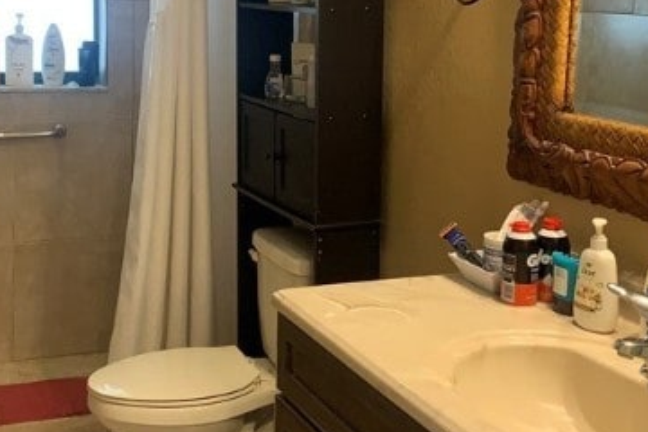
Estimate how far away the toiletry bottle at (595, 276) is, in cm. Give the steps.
Edges: (595, 217), (595, 334)
True size ≈ 19.7 cm
Size in the image = 334 − 217 = 117 px
Focal length ≈ 1020 px
Distance = focal length × true size ÷ size in the image = 1020 × 19.7 ÷ 117 = 171.7 cm
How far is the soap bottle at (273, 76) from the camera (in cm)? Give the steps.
Edges: (274, 53), (274, 99)
True size ≈ 12.9 cm
Size in the image = 99 − 53 = 46 px
Distance = focal length × true size ÷ size in the image = 1020 × 12.9 ÷ 46 = 286.0 cm
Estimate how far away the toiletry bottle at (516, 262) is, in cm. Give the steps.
Edges: (522, 218), (518, 306)
True size ≈ 16.2 cm
Size in the image = √((522 − 518)² + (306 − 218)²) = 88 px
Distance = focal length × true size ÷ size in the image = 1020 × 16.2 ÷ 88 = 187.8 cm
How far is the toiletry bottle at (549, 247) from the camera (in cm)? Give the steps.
Edges: (549, 214), (549, 302)
True size ≈ 16.0 cm
Size in the image = 302 − 214 = 88 px
Distance = focal length × true size ÷ size in the image = 1020 × 16.0 ÷ 88 = 185.5 cm
